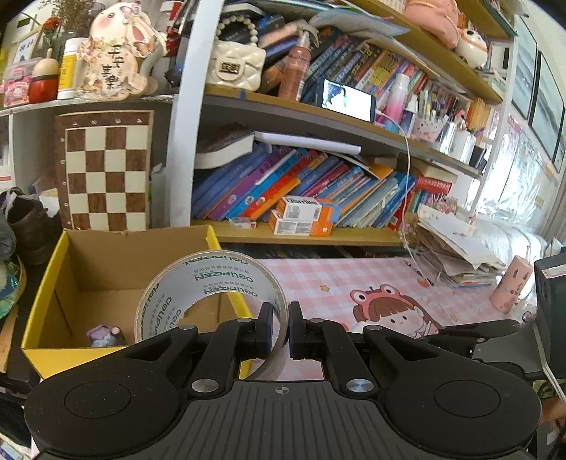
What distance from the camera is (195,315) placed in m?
0.38

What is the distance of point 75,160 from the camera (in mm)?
263

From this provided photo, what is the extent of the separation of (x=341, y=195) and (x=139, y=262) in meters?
0.50

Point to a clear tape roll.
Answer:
(213, 283)

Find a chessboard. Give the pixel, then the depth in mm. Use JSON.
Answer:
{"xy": [106, 169], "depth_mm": 291}

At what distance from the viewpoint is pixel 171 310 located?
14.9 cm

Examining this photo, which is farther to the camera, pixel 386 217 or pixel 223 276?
pixel 386 217

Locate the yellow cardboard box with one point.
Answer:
(46,283)

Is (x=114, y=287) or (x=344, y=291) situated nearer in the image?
(x=114, y=287)

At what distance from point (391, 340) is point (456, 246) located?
0.63 m

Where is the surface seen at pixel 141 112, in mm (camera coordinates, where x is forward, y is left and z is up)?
(273, 183, 170)

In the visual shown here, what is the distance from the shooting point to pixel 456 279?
2.064 ft

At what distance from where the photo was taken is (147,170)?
0.32 m

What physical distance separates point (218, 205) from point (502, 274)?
0.88 m

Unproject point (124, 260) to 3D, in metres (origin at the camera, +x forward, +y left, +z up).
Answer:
(0.357, 0.247, -0.025)

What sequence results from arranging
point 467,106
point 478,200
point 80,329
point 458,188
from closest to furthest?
point 80,329, point 467,106, point 478,200, point 458,188

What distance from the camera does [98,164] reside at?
0.28 m

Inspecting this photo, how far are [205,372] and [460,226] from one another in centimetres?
92.5

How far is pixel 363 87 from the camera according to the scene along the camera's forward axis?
1.737 ft

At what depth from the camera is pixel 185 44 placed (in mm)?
436
